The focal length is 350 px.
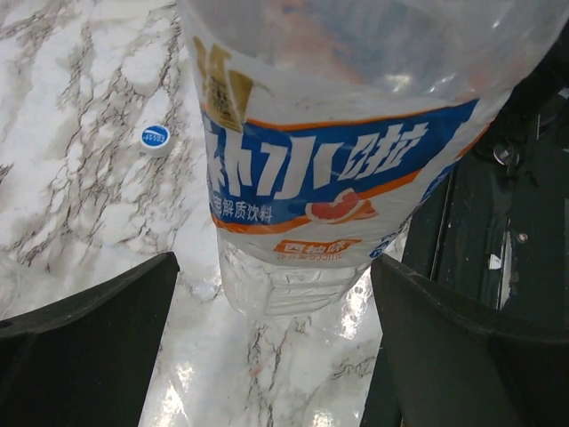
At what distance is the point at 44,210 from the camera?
0.311 m

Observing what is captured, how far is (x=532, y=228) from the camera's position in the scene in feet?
1.176

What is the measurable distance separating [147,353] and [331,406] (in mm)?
204

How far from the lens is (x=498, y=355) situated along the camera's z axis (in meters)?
0.063

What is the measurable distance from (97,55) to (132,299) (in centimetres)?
38.5

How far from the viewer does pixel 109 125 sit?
35.4cm

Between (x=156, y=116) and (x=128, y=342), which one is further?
(x=156, y=116)

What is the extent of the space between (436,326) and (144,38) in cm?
44.7

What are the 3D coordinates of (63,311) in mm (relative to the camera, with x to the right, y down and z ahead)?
(-56, 23, 86)

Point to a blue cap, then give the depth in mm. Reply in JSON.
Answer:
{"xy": [156, 138], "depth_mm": 337}

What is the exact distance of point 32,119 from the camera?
34.6cm

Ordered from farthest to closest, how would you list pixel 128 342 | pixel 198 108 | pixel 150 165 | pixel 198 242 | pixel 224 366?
1. pixel 198 108
2. pixel 150 165
3. pixel 198 242
4. pixel 224 366
5. pixel 128 342

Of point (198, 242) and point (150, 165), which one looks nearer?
point (198, 242)

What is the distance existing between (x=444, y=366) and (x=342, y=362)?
221 millimetres

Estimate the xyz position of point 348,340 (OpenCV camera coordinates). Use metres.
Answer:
(0.053, 0.105, 0.297)

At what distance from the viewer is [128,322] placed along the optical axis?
107 mm

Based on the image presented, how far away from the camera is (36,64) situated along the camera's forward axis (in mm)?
374

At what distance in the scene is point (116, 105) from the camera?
0.364 m
